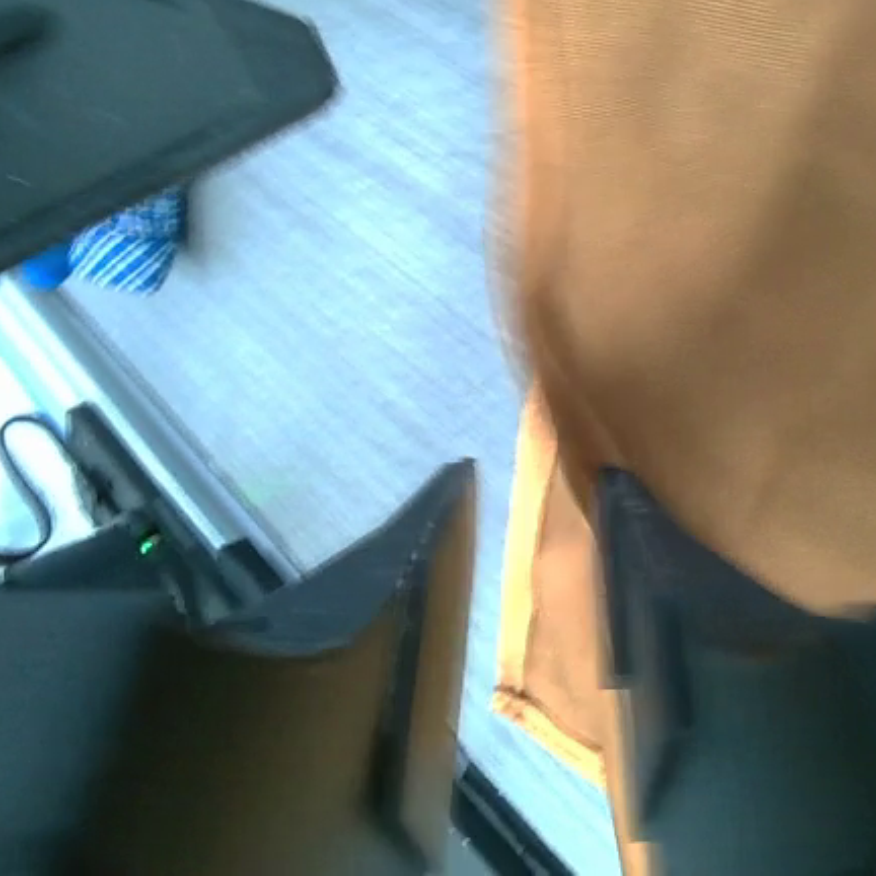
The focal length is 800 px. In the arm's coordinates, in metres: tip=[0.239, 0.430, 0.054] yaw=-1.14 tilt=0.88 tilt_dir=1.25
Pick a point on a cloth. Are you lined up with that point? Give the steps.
Cloth: at (854, 167)
Going straight down, the gripper lands at: (631, 440)
Offset right in the picture ≈ 0.041 m
Offset up in the picture ≈ 0.058 m
Picture right, in the arm's axes = (cos(yaw), sin(yaw)) = (cos(-1.14), sin(-1.14)) = (0.418, -0.909)
Picture up, in the arm's axes = (-sin(yaw), cos(yaw)) = (0.909, 0.418)
Move = offset right × picture right + offset up × picture up = 0.041 × (0.418, -0.909) + 0.058 × (0.909, 0.418) = (0.070, -0.013) m
New position = tip + move = (0.239, 0.430) + (0.070, -0.013) = (0.309, 0.417) m
Distance to move = √(0.070² + (-0.013)²) = 0.071 m
Lined up (within 0.02 m)? 0.071 ≥ 0.02, so no
